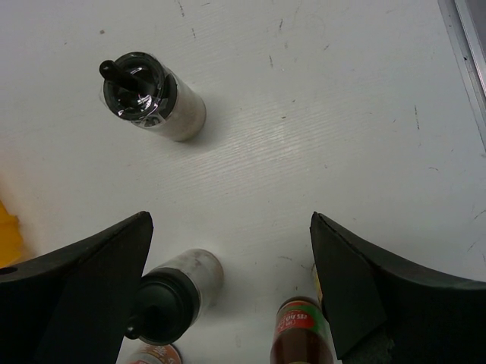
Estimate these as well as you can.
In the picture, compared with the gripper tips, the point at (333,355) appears lower.
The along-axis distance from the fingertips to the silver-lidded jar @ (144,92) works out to 143 millimetres.
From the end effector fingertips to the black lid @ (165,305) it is 140 millimetres.
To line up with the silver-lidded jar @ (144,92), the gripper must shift left.
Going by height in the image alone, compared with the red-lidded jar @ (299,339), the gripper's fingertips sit higher.
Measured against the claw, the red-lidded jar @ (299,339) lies right.
